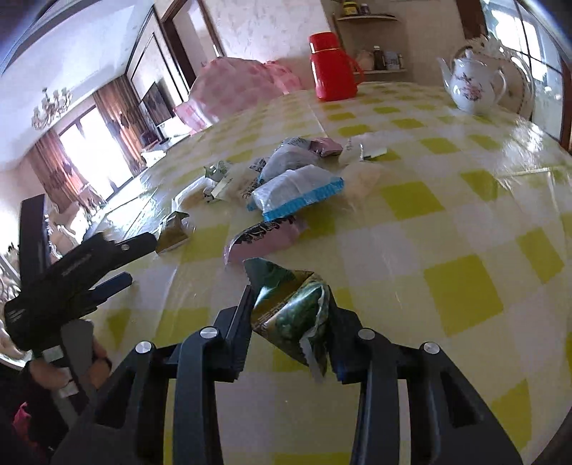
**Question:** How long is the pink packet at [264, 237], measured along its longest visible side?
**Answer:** 7.5 cm

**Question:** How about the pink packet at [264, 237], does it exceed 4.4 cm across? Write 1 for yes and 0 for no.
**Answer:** 0

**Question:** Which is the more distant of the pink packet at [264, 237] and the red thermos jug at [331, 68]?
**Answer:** the red thermos jug

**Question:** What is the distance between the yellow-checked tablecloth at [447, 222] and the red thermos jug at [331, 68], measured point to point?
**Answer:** 59.9 cm

